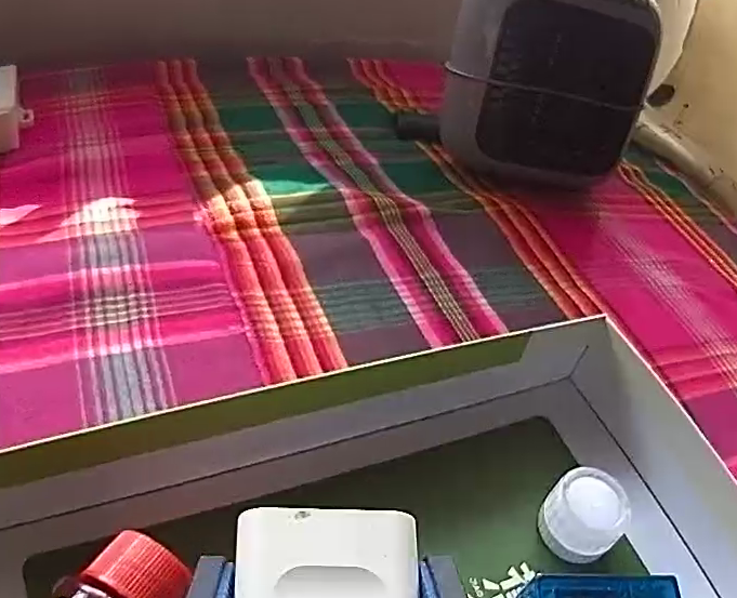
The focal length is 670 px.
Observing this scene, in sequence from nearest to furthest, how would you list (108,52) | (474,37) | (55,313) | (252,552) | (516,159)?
(252,552), (55,313), (474,37), (516,159), (108,52)

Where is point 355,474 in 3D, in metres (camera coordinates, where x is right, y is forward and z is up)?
(-0.004, 0.207, -0.056)

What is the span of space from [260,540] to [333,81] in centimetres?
39.8

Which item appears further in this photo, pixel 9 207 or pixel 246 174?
pixel 246 174

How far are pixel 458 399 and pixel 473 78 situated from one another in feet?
0.64

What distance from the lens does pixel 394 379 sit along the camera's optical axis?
20.5 cm

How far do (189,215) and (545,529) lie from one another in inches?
8.08

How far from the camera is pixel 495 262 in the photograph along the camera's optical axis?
318 mm

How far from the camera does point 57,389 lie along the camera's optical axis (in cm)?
21.0

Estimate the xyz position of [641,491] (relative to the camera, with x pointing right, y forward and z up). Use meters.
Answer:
(0.102, 0.225, -0.068)

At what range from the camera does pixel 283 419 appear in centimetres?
19.2

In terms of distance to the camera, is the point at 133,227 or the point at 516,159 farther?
the point at 516,159

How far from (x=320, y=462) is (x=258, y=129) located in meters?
0.24

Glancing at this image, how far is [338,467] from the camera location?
0.21m

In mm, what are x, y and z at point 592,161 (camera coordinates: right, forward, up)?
(132, 374, 84)

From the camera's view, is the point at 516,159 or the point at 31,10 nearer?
the point at 516,159

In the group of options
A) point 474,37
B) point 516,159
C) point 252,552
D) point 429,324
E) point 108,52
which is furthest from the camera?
point 108,52

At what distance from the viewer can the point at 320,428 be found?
0.20 metres

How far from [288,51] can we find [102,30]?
0.460 feet

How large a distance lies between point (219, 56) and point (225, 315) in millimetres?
286

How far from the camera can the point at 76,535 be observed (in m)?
0.17

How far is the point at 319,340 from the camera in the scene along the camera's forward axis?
0.833ft

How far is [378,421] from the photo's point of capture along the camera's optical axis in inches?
8.38
